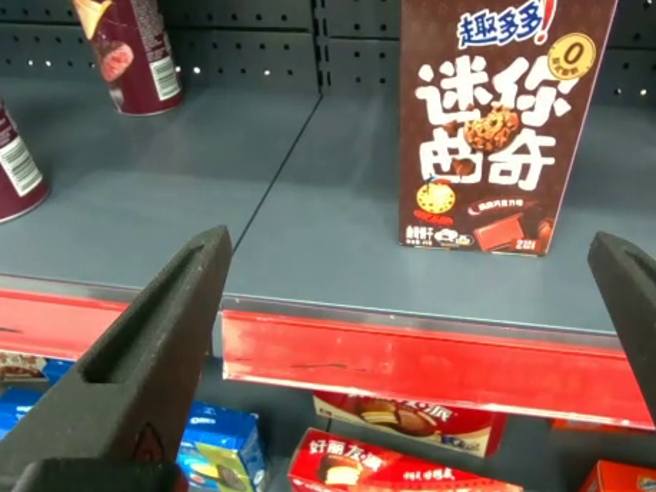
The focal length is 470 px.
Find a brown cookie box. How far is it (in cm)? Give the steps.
Location: (499, 122)
Edges: (400, 125), (580, 127)
Size in the image = √((580 − 400)² + (127 − 125)²) = 180 px
Real size ≈ 8.3 cm
Depth = focal length × real size ÷ size in the image = 470 × 8.3 ÷ 180 = 21.7 cm
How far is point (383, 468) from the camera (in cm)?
47.1
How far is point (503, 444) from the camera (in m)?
0.595
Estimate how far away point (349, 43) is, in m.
0.417
